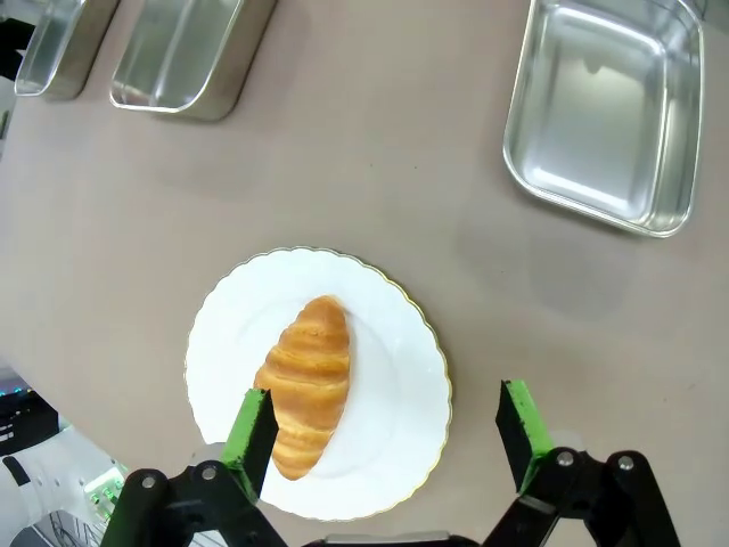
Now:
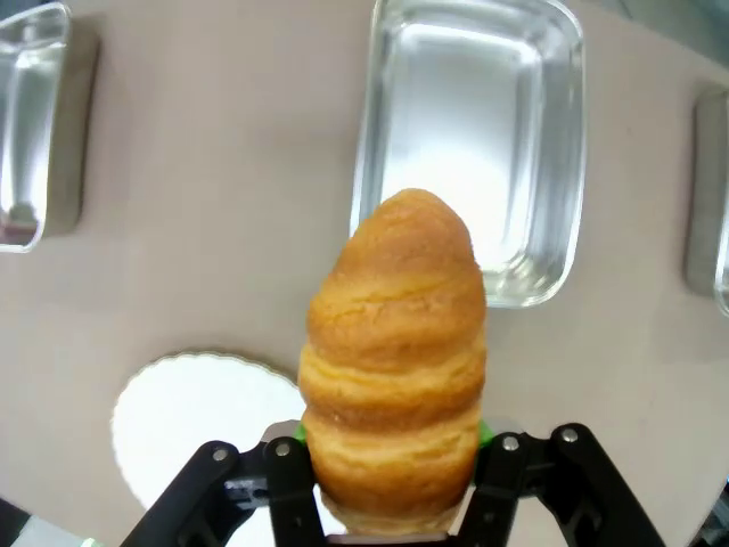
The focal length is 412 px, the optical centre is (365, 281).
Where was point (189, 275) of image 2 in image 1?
[328, 176]
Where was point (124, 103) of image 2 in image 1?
[302, 25]
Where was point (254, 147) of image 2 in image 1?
[416, 76]
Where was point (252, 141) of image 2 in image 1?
[415, 71]
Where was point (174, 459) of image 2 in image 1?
[248, 365]
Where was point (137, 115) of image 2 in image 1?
[312, 36]
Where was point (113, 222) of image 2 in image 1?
[265, 120]
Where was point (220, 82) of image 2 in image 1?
[394, 22]
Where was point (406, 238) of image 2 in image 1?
moved
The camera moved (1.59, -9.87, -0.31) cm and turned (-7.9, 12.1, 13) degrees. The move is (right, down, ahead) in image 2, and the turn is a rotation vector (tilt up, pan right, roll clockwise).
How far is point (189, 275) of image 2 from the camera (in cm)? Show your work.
Match in image 1: (328, 176)
Lens distortion: too large to triangulate
Depth ≈ 27.6 cm
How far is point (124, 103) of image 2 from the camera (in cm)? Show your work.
Match in image 1: (302, 25)
Lens distortion: too large to triangulate
Depth ≈ 25.0 cm
